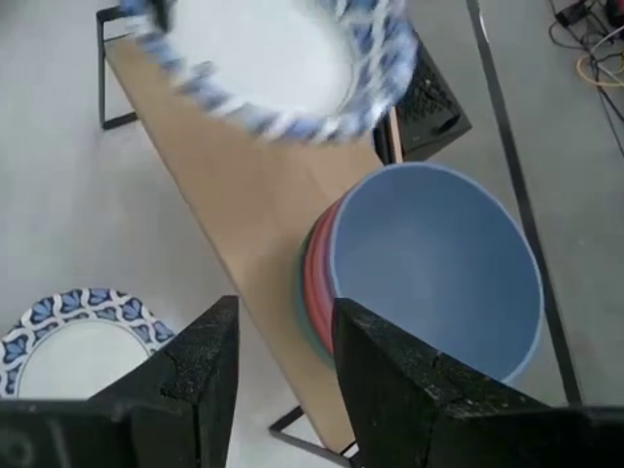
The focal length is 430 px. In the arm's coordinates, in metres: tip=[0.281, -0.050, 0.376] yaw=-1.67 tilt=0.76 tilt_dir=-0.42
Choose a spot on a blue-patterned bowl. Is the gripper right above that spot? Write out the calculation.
Blue-patterned bowl: pixel (370, 20)
Where the gripper would land: (157, 377)
Error right in the image ≈ 0.098 m
Error up in the image ≈ 0.218 m
Image right, in the arm's axes = (cos(yaw), sin(yaw)) = (cos(-1.67), sin(-1.67)) = (-0.099, -0.995)
Image up, in the arm's axes = (-sin(yaw), cos(yaw)) = (0.995, -0.099)
Move = error right · image right + error up · image up = 0.098 · (-0.099, -0.995) + 0.218 · (0.995, -0.099) = (0.207, -0.119) m
Target = tip + move = (0.281, -0.050) + (0.207, -0.119) = (0.488, -0.169) m
Length of the move = √(0.207² + (-0.119)²) = 0.239 m
Lined up (within 0.02 m)? 0.239 ≥ 0.02, so no
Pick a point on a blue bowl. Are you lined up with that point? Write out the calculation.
Blue bowl: pixel (430, 253)
Where the gripper would land: (157, 377)
Error right in the image ≈ 0.172 m
Error up in the image ≈ 0.081 m
Image right, in the arm's axes = (cos(yaw), sin(yaw)) = (cos(-1.67), sin(-1.67)) = (-0.099, -0.995)
Image up, in the arm's axes = (-sin(yaw), cos(yaw)) = (0.995, -0.099)
Move = error right · image right + error up · image up = 0.172 · (-0.099, -0.995) + 0.081 · (0.995, -0.099) = (0.064, -0.179) m
Target = tip + move = (0.281, -0.050) + (0.064, -0.179) = (0.345, -0.229) m
Length of the move = √(0.064² + (-0.179)²) = 0.190 m
Lined up (within 0.02 m)? 0.190 ≥ 0.02, so no
